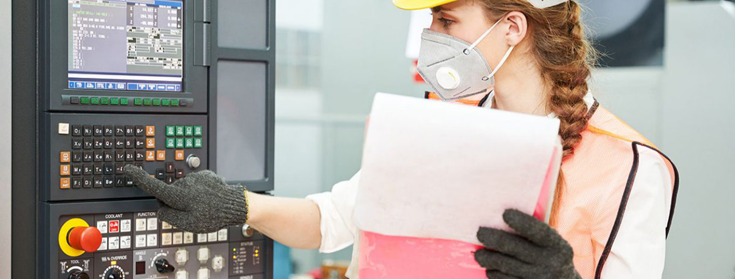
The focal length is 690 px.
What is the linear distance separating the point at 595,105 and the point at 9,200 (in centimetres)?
103

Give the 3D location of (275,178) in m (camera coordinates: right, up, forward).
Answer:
(-0.53, -0.23, 3.99)

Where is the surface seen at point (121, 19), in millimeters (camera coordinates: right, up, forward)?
(-400, 195, 1113)

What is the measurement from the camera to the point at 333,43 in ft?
13.6

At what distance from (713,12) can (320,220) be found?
2.28m

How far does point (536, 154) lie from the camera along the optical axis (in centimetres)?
87

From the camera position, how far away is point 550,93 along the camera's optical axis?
1.29 meters

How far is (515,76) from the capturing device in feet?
4.32

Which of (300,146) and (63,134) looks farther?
(300,146)

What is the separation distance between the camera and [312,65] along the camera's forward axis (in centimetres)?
408

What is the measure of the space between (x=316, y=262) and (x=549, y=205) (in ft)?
11.4

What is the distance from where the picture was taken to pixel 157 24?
115cm

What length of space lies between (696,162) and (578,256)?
2013mm

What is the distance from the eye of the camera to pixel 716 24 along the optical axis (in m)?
2.86

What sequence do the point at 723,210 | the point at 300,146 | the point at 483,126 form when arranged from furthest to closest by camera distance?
the point at 300,146
the point at 723,210
the point at 483,126

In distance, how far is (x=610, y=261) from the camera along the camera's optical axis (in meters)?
1.15

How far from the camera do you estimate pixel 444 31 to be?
1.33m

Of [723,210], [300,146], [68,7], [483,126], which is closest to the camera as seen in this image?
[483,126]

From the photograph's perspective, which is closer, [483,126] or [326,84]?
[483,126]

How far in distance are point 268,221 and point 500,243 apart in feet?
1.50

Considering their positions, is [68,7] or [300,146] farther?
[300,146]

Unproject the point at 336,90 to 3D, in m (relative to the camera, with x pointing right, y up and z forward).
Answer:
(-0.19, 0.30, 4.18)

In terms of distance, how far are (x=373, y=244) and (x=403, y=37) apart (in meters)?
3.39
